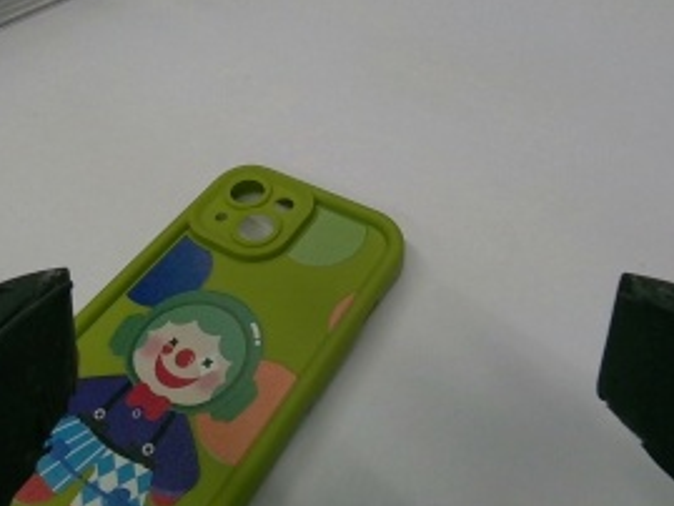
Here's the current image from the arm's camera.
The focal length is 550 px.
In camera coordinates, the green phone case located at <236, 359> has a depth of 15.3 cm.
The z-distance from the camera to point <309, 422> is 15.2 cm.
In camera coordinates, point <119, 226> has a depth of 20.0 cm.
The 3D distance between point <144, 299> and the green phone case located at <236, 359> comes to 3.8 cm.
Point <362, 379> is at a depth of 16.0 cm.
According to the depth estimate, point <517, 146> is 22.4 cm from the camera.
